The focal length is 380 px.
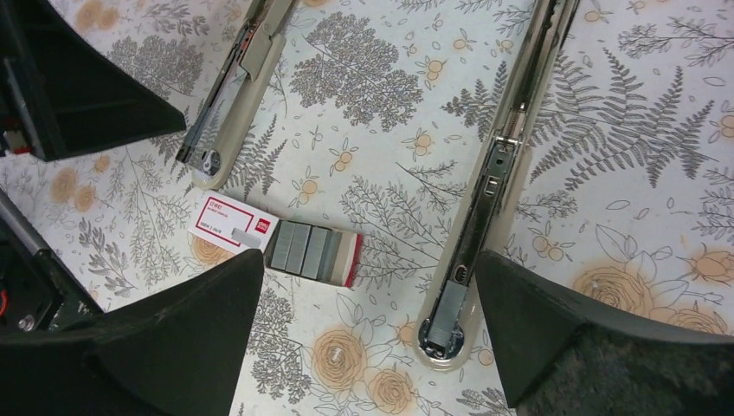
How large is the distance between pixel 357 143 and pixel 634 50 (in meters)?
0.193

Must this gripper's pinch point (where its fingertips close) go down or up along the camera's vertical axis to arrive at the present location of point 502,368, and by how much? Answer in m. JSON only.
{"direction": "down", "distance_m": 0.032}

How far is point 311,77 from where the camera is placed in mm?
316

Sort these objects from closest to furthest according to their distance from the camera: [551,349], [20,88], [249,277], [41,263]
[551,349] → [249,277] → [20,88] → [41,263]

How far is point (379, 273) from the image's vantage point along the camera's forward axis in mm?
260

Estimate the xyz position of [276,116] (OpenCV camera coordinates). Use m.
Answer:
(-0.080, -0.082, 0.319)

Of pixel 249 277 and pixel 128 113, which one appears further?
pixel 128 113

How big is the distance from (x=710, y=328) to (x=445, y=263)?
141mm

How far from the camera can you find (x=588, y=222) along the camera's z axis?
0.224m

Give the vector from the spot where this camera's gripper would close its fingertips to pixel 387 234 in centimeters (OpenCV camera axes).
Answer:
(1.3, -0.3, 11.5)

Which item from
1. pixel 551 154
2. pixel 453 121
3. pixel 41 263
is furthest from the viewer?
pixel 41 263

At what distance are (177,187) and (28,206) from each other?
0.688ft

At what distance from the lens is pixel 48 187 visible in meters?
0.401

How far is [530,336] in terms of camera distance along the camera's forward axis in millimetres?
99

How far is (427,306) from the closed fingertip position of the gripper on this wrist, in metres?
0.098

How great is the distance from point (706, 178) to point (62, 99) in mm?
352

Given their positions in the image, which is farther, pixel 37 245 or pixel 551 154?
pixel 37 245

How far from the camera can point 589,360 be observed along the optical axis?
72mm

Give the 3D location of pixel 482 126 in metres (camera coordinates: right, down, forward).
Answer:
(0.077, -0.059, 0.258)

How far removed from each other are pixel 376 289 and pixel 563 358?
0.593ft

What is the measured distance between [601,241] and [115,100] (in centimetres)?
29.4

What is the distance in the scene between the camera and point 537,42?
0.754 feet

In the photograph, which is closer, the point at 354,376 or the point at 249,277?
the point at 249,277

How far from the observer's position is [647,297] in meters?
0.206

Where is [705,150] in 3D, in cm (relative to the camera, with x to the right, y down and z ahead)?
(19.2, -3.6, 21.2)

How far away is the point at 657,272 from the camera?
0.207 m

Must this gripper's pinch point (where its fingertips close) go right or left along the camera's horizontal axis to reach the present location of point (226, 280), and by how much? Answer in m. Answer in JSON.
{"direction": "left", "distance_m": 0.043}
